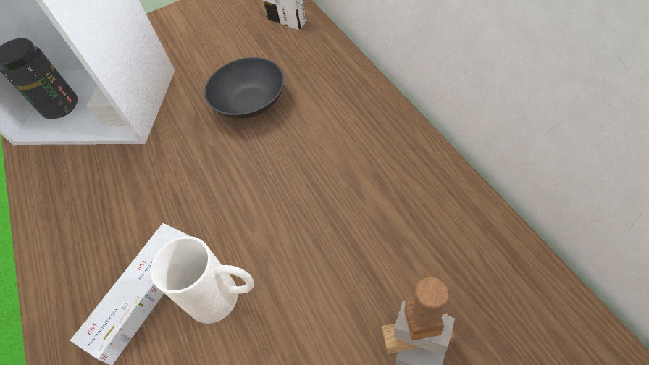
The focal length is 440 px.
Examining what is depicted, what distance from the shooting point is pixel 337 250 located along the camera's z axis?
62.6cm

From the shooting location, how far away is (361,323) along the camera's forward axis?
1.855 ft

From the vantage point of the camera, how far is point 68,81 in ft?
2.958

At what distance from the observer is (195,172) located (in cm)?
73.8

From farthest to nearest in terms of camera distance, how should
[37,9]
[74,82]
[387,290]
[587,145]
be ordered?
[74,82]
[37,9]
[387,290]
[587,145]

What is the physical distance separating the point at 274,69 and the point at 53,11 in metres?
0.352

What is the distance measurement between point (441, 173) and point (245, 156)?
321 mm

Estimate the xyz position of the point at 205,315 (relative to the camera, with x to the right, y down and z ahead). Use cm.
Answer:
(-15.2, 16.9, 56.3)

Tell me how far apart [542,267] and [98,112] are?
0.751 metres

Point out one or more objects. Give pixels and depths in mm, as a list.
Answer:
- bowl (245,87): 834 mm
- jar (36,78): 765 mm
- mug (187,269): 588 mm
- cylinder (429,302): 382 mm

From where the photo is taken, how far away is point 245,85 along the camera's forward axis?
83.8cm

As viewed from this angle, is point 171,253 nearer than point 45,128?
Yes

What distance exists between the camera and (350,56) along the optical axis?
85.6 centimetres

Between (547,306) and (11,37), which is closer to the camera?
(547,306)

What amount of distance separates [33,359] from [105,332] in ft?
0.401

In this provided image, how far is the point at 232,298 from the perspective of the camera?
0.586 m

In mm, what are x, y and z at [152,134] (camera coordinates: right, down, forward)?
(-311, -87, 801)

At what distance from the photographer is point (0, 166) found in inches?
67.73
